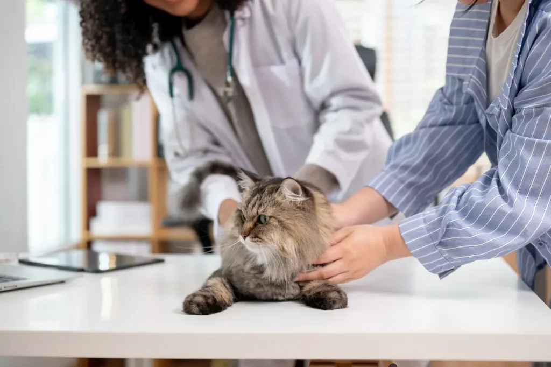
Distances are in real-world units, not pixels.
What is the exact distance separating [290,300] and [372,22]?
3.36 meters

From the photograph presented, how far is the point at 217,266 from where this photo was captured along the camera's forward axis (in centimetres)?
140

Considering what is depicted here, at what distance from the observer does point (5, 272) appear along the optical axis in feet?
3.97

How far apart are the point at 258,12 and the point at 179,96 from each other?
396mm

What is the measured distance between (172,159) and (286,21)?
0.65 m

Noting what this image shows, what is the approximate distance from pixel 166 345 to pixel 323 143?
36.6 inches

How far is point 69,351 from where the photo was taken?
2.60 feet

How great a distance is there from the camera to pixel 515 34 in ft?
3.43

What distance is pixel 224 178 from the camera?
170 cm

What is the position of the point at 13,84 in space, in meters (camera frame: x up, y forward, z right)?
(0.33, 1.72, -0.88)

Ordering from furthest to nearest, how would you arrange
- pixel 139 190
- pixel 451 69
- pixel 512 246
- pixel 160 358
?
pixel 139 190
pixel 451 69
pixel 512 246
pixel 160 358

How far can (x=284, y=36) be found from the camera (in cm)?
165

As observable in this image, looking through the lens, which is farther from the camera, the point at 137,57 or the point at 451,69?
the point at 137,57

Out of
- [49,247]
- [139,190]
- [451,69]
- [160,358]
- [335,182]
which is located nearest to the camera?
[160,358]

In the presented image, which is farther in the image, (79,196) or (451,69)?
(79,196)

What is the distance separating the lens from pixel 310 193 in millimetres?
1078

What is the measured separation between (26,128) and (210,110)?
2.19 ft

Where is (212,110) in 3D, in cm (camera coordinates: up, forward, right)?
(25, 175, -21)

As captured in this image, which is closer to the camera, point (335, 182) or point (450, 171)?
point (450, 171)

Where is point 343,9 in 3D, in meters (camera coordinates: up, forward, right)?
(1.33, 3.96, 0.52)

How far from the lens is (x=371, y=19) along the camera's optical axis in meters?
3.98

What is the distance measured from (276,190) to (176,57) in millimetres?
871

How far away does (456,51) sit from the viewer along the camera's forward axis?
4.06 feet
